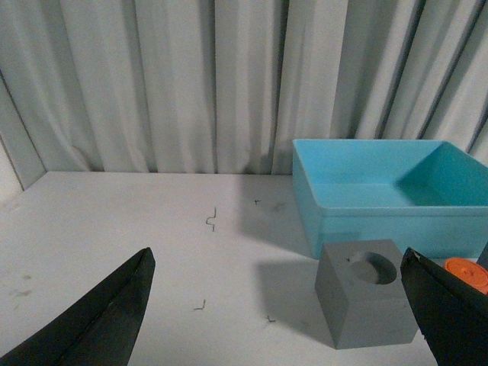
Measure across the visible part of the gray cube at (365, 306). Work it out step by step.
Actual span ~ 11.7 cm
Opposite edges: (360, 241), (369, 345)
Apparent span = sqrt((369 - 360)**2 + (345 - 241)**2) = 104 px
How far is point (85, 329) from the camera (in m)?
0.065
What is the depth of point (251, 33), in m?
0.506
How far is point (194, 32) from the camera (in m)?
0.510
